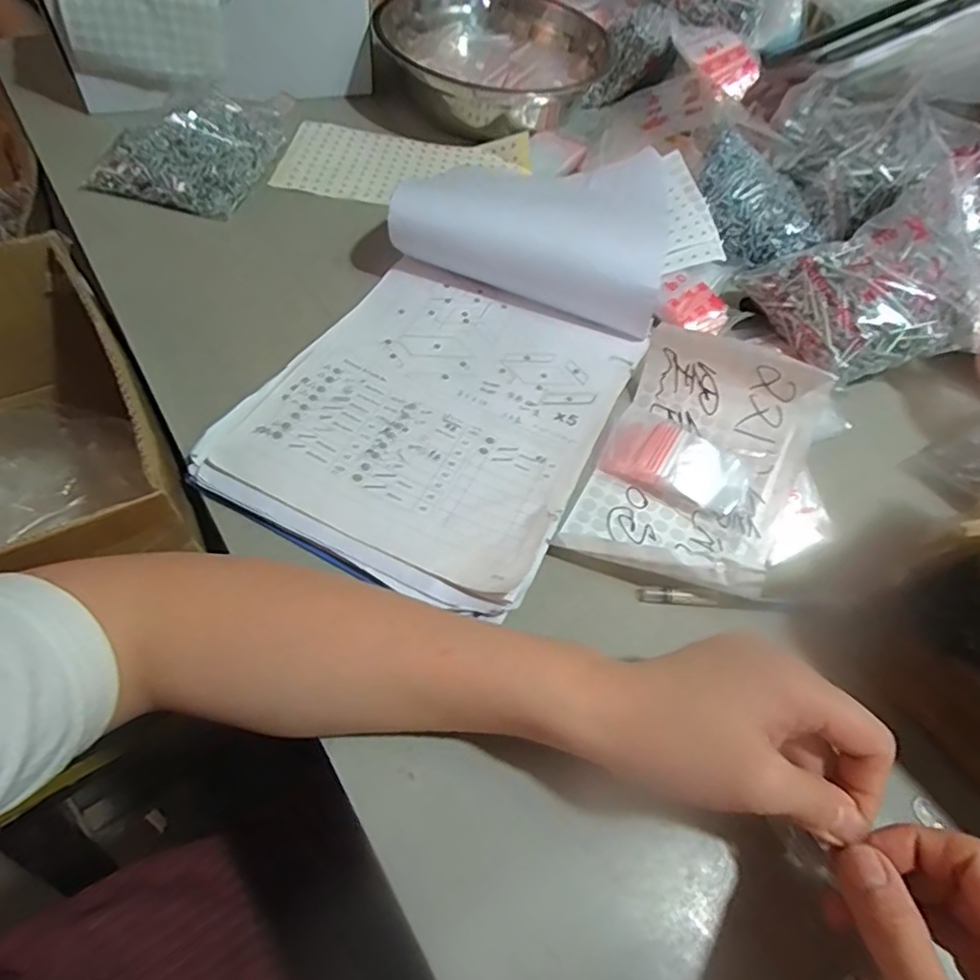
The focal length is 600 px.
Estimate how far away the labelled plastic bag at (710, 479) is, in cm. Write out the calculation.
Opposite edges: (591, 473), (828, 537)
Physical span ~ 16.0 cm
Span in pixels = sqrt((828 - 591)**2 + (537 - 473)**2) = 245 px
Distance from the camera = focal length * physical span / span in pixels = 600 * 16.0 / 245 = 39.2 cm
